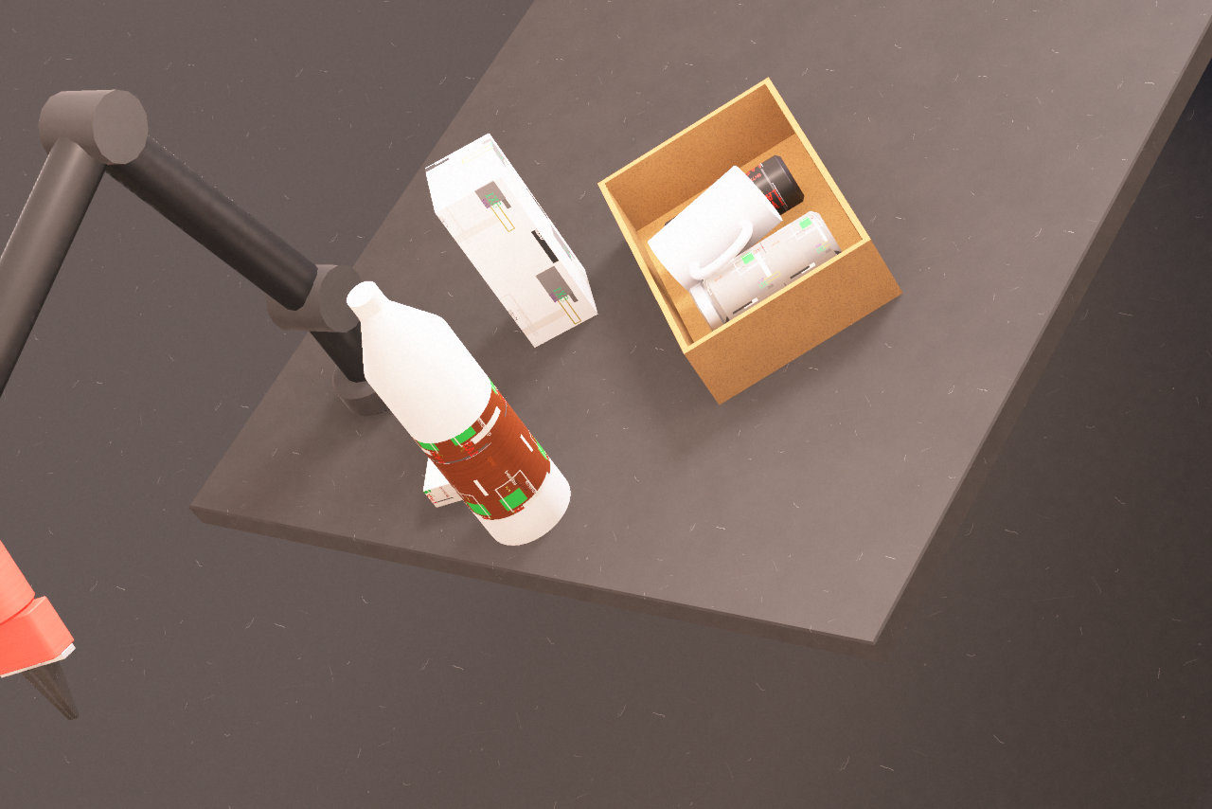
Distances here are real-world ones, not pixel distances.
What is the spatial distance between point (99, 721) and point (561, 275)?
1548 millimetres

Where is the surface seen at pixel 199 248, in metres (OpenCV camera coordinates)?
(-0.674, -0.258, 4.741)

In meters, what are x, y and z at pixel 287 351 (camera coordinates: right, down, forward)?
(-0.494, -0.082, 4.436)

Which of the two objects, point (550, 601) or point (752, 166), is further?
point (550, 601)

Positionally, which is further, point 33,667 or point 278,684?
point 278,684

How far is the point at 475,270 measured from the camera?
298.7 cm

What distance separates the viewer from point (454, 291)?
9.782 feet

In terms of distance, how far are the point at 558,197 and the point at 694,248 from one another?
0.337 metres

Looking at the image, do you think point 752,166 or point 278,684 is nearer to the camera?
point 752,166

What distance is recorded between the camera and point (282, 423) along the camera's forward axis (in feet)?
9.754

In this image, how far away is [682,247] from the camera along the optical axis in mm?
2702

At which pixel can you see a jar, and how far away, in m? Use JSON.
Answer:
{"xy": [764, 269], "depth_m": 2.658}

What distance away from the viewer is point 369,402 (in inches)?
113.78

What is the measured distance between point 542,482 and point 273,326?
6.288 feet

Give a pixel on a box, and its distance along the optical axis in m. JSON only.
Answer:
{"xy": [510, 240], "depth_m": 2.766}

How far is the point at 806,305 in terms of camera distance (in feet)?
8.632

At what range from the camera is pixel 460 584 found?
3899 millimetres

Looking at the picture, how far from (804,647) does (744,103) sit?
0.915m

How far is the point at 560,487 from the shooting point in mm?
2674
